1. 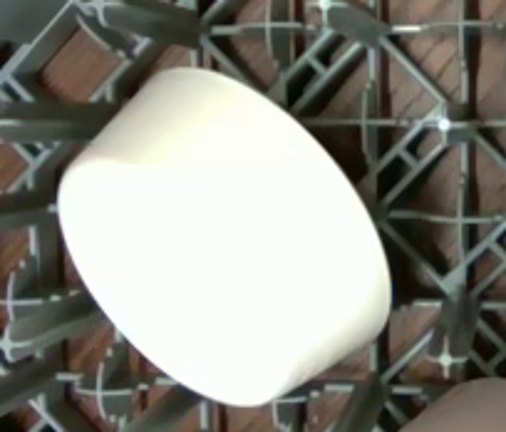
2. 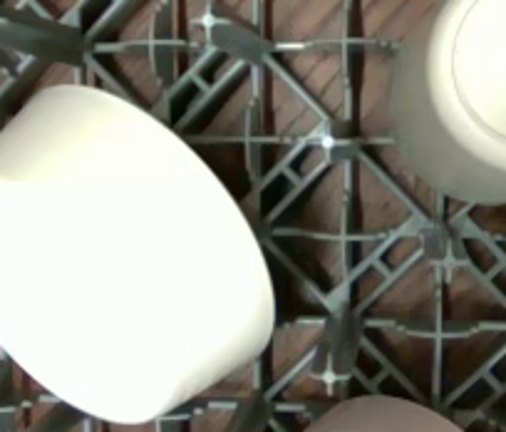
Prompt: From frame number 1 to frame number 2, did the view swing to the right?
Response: Yes.

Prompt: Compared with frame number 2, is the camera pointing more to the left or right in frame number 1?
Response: Left.

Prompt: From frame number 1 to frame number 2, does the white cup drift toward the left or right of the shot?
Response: Left.

